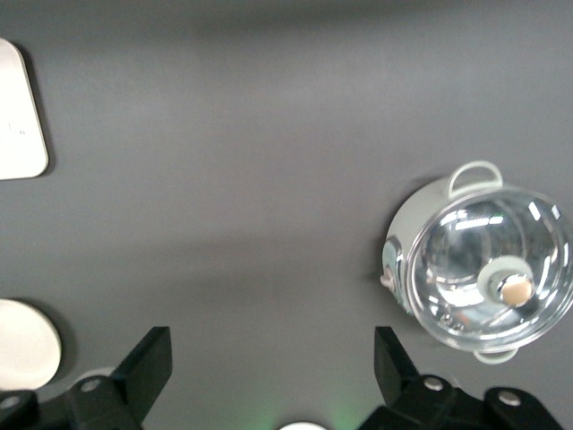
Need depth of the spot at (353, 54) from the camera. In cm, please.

Approximately 54.4 centimetres.

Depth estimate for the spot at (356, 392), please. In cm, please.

Approximately 68.6 centimetres.

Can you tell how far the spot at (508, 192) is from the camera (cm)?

Approximately 46.9 centimetres.

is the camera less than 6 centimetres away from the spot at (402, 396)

No.

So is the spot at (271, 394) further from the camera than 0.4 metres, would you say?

Yes.

